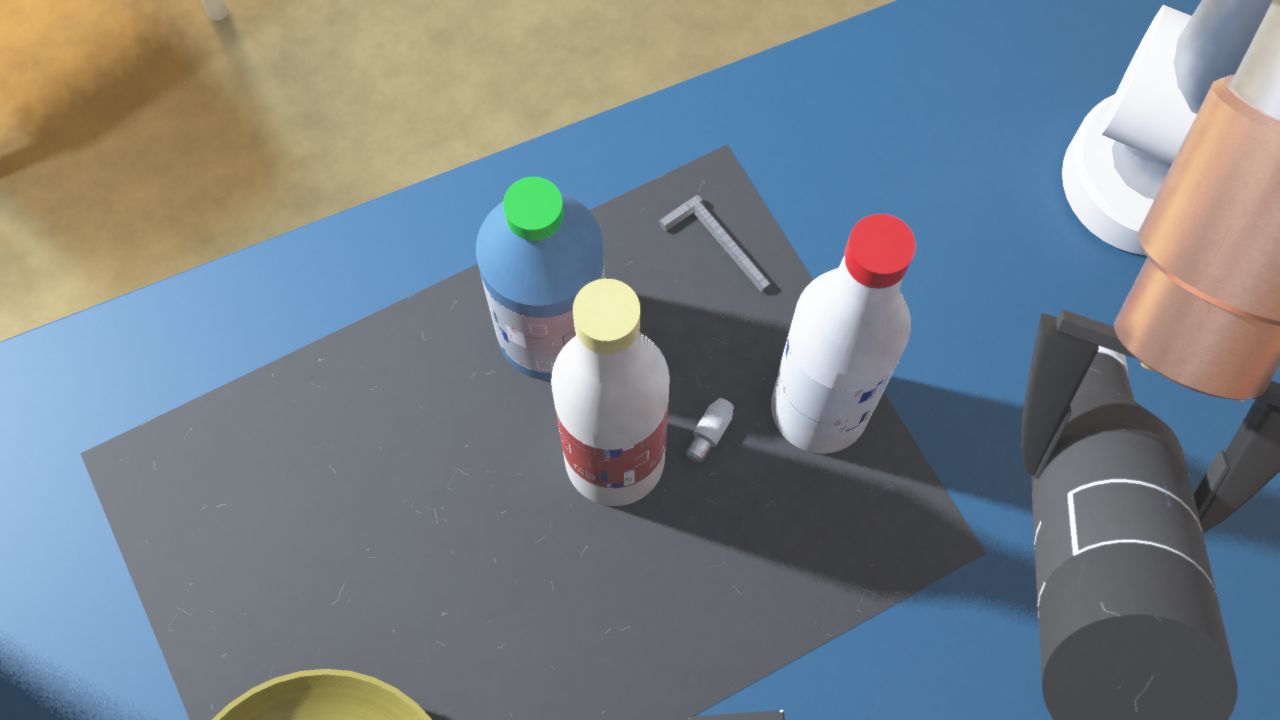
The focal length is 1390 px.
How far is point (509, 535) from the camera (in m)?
0.819
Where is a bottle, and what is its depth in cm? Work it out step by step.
Location: (845, 340)
Endpoints: (796, 309), (900, 356)
Size in the image = √((900 - 796)² + (356 - 309)²) = 114 px
Actual size ≈ 5.8 cm
Distance from the camera = focal length × actual size / size in the image = 1390 × 5.8 / 114 = 70.7 cm
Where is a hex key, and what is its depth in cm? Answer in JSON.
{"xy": [719, 236], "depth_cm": 88.0}
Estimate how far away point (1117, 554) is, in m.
0.467
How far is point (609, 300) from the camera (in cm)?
62.2
